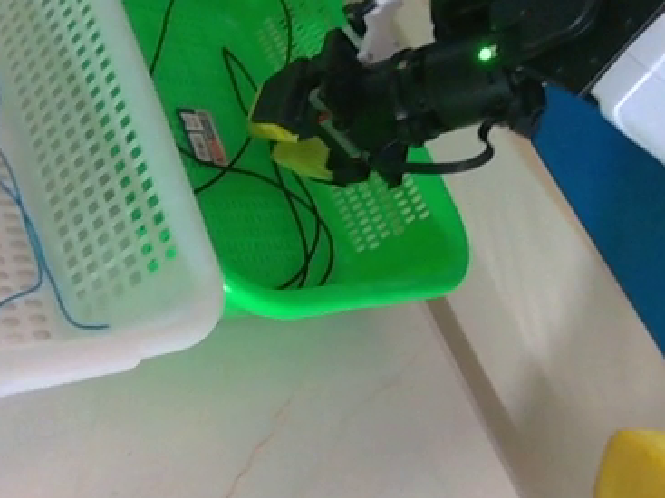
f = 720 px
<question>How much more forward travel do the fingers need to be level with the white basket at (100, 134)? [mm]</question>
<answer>Roughly 317 mm.</answer>
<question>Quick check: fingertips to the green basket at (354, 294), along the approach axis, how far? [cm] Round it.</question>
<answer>29 cm along the approach axis.</answer>
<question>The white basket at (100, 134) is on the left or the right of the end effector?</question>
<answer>Confirmed: left.</answer>
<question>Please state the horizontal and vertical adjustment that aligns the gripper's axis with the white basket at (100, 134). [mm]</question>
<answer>Go 77 mm left and 69 mm down.</answer>
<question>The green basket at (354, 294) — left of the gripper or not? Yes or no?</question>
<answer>no</answer>
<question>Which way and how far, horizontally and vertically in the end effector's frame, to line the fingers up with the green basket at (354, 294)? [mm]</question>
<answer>You'd move 71 mm right and 158 mm down.</answer>
